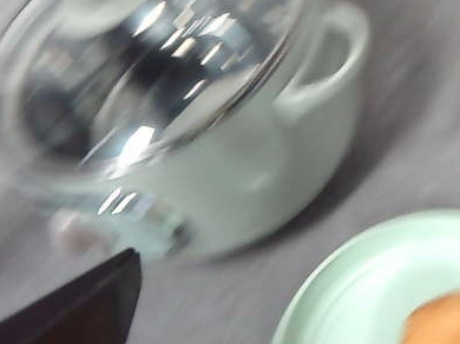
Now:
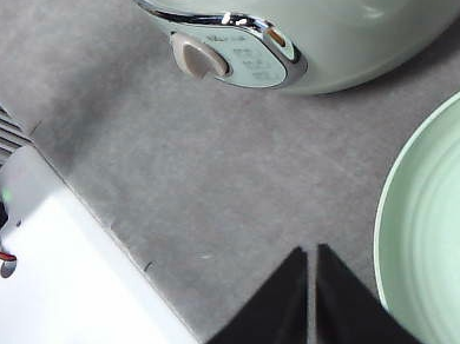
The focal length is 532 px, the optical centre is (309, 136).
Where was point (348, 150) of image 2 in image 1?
[235, 314]
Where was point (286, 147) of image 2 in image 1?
[173, 316]
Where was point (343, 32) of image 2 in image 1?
[225, 206]
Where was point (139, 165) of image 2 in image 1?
hidden
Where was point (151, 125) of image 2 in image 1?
[27, 301]
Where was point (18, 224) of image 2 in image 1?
out of view
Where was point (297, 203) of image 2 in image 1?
out of view
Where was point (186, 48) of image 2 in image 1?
[70, 228]
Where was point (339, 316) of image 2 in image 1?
on the gripper
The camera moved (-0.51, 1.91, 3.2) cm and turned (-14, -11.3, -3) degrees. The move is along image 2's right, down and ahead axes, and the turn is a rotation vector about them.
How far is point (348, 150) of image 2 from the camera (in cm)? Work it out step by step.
Match in image 1: (235, 314)
Lens distortion: small
Without the rotation = (235, 314) rotated by (14, 11.3, 3) degrees = (337, 175)
Parallax in y = 175 - 150 = 25 px
Pixels from centre = 175 - 136 = 39 px
Depth = (focal length * move down - pixels from centre * move ahead) / parallax = (532 * 1.91 - 39 * 3.2) / 25 = (1016.12 - 124.8) / 25 = 891.32 / 25 = 35.7 cm
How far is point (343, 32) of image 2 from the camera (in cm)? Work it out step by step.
Match in image 1: (225, 206)
Lens distortion: small
Without the rotation = (225, 206) rotated by (14, 11.3, 3) degrees = (331, 73)
Parallax in y = 73 - 32 = 41 px
Pixels from centre = 73 - 136 = -63 px
Depth = (focal length * move down - pixels from centre * move ahead) / parallax = (532 * 1.91 - (-63) * 3.2) / 41 = (1016.12 - (-201.6)) / 41 = 1217.72 / 41 = 29.7 cm
